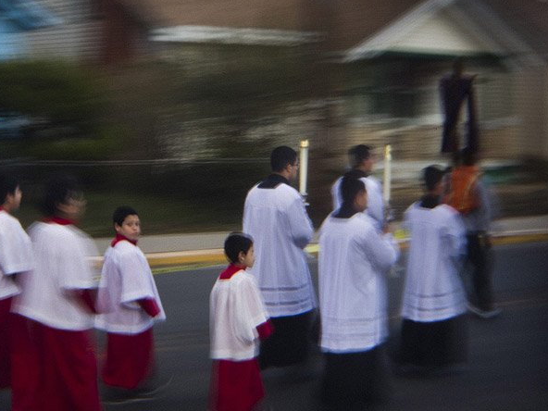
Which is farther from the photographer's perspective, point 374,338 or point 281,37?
point 281,37

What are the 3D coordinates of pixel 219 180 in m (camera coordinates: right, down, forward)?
(-0.80, -0.36, 13.45)

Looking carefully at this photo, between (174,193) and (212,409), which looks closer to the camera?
(212,409)

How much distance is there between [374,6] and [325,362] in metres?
5.14

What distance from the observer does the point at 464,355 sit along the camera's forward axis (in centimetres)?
624

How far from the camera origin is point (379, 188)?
695 centimetres

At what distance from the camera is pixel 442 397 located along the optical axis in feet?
18.5

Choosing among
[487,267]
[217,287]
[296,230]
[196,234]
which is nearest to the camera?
[217,287]

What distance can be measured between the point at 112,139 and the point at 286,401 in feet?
26.1

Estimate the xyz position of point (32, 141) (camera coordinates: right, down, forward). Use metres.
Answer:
(-3.36, -0.90, 12.50)

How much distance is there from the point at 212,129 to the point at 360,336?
8546 mm

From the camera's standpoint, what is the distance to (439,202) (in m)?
6.15

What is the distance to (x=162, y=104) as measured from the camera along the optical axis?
1314 cm

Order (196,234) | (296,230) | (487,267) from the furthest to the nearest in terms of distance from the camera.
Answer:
1. (196,234)
2. (487,267)
3. (296,230)

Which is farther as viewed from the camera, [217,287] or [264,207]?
[264,207]

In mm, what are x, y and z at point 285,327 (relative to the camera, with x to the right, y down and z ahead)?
(72, 783, 5913)

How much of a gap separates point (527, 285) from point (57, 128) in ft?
22.5

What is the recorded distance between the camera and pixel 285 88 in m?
13.1

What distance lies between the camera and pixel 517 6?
11.5ft

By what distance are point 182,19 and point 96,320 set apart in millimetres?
10215

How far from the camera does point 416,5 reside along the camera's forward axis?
9.48 metres

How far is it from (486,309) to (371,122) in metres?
6.63

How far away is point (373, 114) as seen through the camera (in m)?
14.3
